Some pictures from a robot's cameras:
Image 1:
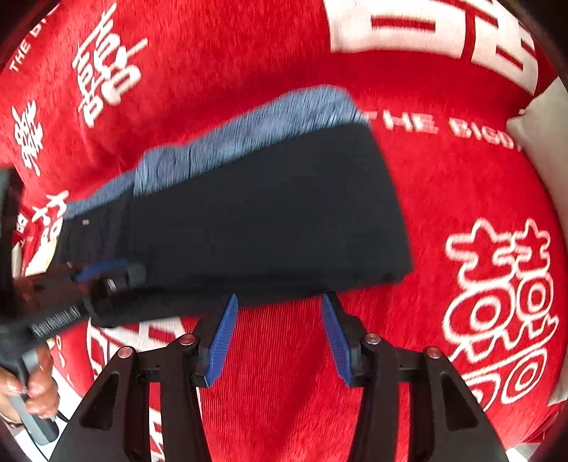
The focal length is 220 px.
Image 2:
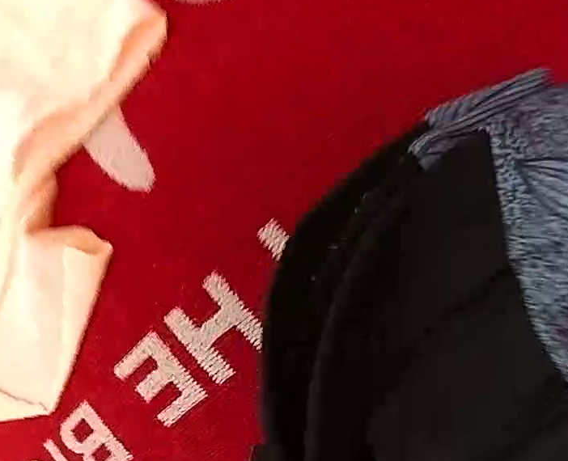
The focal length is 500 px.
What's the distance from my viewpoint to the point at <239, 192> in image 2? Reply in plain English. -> The distance between the camera and the point at <239, 192> in image 2 comes out to 19.8 cm.
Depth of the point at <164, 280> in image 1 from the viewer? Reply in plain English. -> As far as I can tell, the point at <164, 280> in image 1 is 17.7 cm from the camera.
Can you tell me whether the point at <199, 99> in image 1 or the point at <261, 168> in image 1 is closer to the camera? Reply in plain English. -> The point at <199, 99> in image 1 and the point at <261, 168> in image 1 differ in depth, and the closer of them is the point at <261, 168> in image 1.
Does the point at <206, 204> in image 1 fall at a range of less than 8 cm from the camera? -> No
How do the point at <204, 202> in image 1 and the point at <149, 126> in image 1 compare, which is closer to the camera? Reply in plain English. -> Between the point at <204, 202> in image 1 and the point at <149, 126> in image 1, the one more in the foreground is the point at <204, 202> in image 1.
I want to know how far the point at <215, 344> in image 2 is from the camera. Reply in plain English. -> From the lens, the point at <215, 344> in image 2 is about 20.2 cm away.
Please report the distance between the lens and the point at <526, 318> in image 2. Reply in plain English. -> In camera coordinates, the point at <526, 318> in image 2 has a depth of 15.7 cm.
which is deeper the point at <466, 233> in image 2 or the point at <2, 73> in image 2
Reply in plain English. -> When the point at <466, 233> in image 2 and the point at <2, 73> in image 2 are compared by camera distance, the farther is the point at <2, 73> in image 2.
